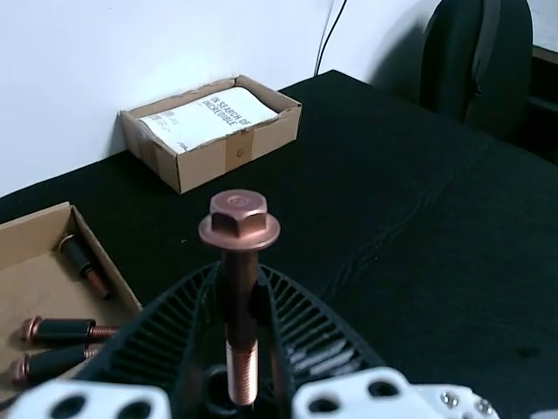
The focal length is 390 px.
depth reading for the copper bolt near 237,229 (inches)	4
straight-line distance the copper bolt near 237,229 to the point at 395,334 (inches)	11
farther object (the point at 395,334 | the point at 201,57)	point at 201,57
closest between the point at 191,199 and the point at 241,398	point at 241,398
